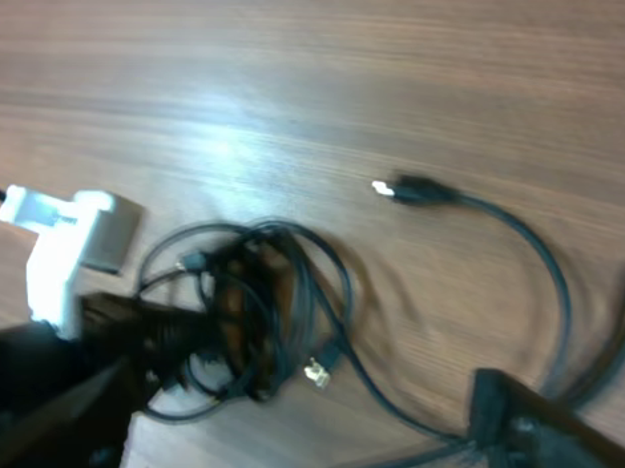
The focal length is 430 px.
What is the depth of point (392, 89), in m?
0.293
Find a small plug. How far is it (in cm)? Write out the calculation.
Location: (414, 190)
Edge pixels: (375, 190), (456, 190)
Size in the image = 456 − 375 = 81 px
True size ≈ 5.2 cm
Distance = focal length × true size ÷ size in the image = 430 × 5.2 ÷ 81 = 27.6 cm
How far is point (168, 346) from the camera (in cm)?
26.2
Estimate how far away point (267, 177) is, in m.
0.322
